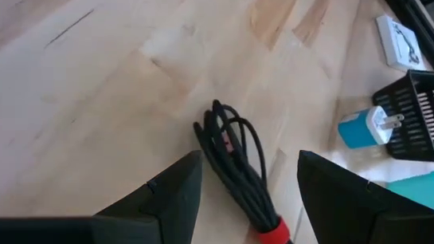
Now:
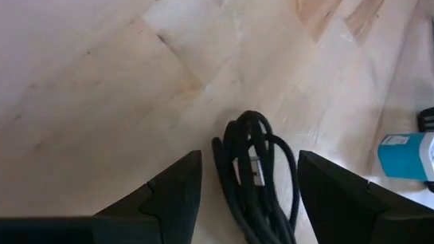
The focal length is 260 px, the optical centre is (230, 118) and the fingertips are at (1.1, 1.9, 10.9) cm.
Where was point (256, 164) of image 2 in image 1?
[227, 136]
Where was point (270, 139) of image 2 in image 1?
[239, 121]
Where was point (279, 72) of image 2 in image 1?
[243, 77]
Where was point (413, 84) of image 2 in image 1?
[365, 73]
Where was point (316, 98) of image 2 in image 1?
[277, 94]
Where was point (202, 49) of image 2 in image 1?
[184, 67]
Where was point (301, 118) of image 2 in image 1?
[266, 110]
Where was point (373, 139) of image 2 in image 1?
[333, 120]
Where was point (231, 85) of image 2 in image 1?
[207, 90]
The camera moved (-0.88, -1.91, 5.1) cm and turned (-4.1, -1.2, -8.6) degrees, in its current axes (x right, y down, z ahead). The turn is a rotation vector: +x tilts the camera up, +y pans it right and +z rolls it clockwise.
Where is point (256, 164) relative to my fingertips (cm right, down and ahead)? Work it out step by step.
In image 1: (227, 136)
Lens distortion: small
Corrected for the turn = (227, 136) rotated by (4.1, 1.2, 8.6) degrees = (231, 117)
Parallax in y = 117 − 164 = -47 px
Pixels from centre = 117 − 118 = -1 px
Depth = (focal length × move down − pixels from centre × move ahead) ÷ parallax = (260 × (-1.91) − (-1) × 5.1) ÷ (-47) = (-496.6 − (-5.1)) ÷ (-47) = -491.5 ÷ (-47) = 10.5 cm
Right of the camera = (x − centre x) × depth ÷ focal length = (256 − 230) × 10.5 ÷ 260 = 1.1 cm
Down from the camera = (y − centre y) × depth ÷ focal length = (164 − 118) × 10.5 ÷ 260 = 1.9 cm
Offset = (right, down, depth) − fingertips = (1.1, 1.9, 10.5) − (1.1, 1.9, 10.9) = (0.0, 0.0, -0.4) cm
Between the fingers? yes
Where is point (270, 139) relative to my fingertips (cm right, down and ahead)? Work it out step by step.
In image 1: (239, 121)
Lens distortion: small
Corrected for the turn = (239, 121) rotated by (4.1, 1.2, 8.6) degrees = (245, 104)
Parallax in y = 104 − 139 = -35 px
Pixels from centre = 104 − 118 = -14 px
Depth = (focal length × move down − pixels from centre × move ahead) ÷ parallax = (260 × (-1.91) − (-14) × 5.1) ÷ (-35) = (-496.6 − (-71.4)) ÷ (-35) = -425.2 ÷ (-35) = 12.1 cm
Right of the camera = (x − centre x) × depth ÷ focal length = (270 − 230) × 12.1 ÷ 260 = 1.9 cm
Down from the camera = (y − centre y) × depth ÷ focal length = (139 − 118) × 12.1 ÷ 260 = 1.0 cm
Offset = (right, down, depth) − fingertips = (1.9, 1.0, 12.1) − (1.1, 1.9, 10.9) = (0.8, -0.9, 1.2) cm
Between the fingers? no
